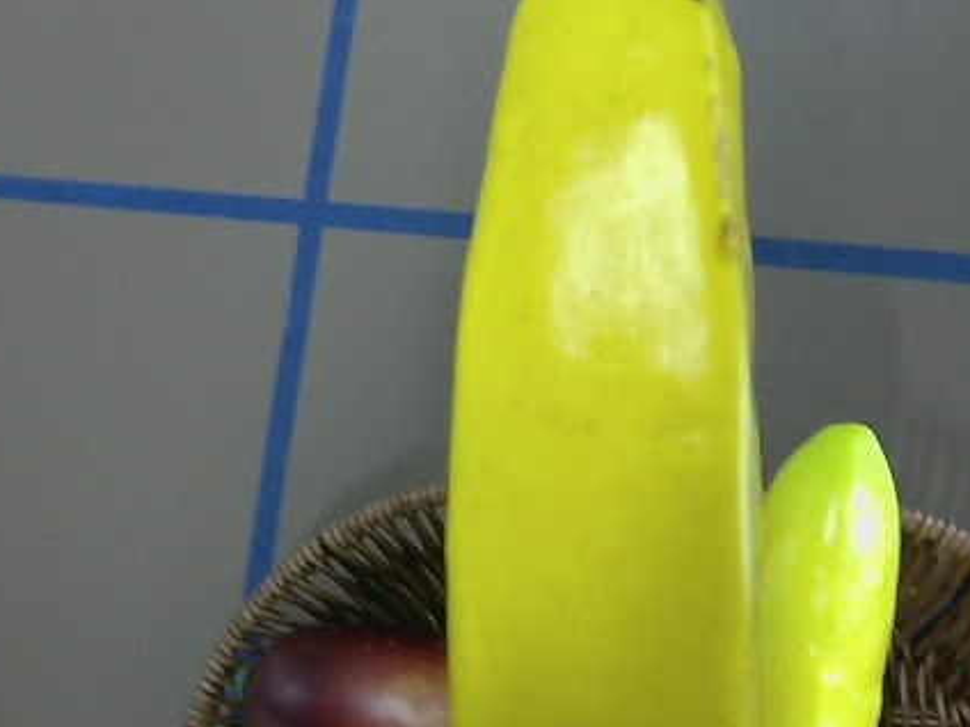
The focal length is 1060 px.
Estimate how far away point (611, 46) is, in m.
0.144
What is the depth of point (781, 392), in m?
0.369
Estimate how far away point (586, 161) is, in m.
0.136
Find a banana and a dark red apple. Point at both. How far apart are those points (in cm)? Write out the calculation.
Banana: pixel (605, 458), depth ≈ 12.3 cm
Dark red apple: pixel (346, 702), depth ≈ 31.6 cm
Difference across the image ≈ 13.1 cm
Depth difference = 31.6 - 12.3 = 19.3 cm
Total distance = sqrt(difference across the image^2 + depth difference^2) = sqrt(13.1^2 + 19.3^2) = 23.3 cm
